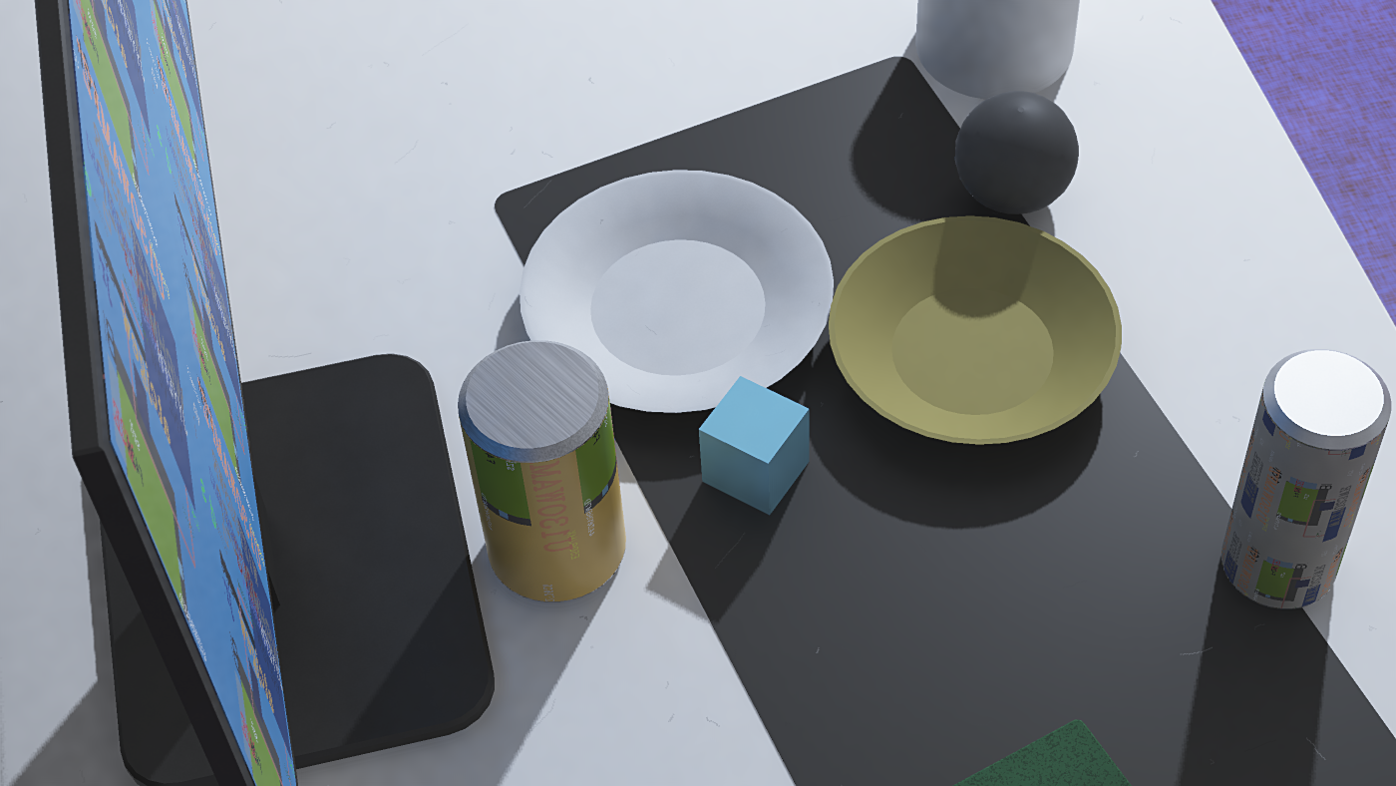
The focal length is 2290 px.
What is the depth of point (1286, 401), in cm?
96.0
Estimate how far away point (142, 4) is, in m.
0.913
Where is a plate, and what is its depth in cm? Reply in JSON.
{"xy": [679, 286], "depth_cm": 118.1}
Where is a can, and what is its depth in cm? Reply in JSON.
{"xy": [1304, 477], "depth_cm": 96.9}
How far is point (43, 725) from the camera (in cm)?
104.6
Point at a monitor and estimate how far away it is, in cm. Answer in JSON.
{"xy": [189, 467], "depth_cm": 74.7}
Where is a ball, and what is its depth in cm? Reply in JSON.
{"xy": [1016, 153], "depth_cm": 115.8}
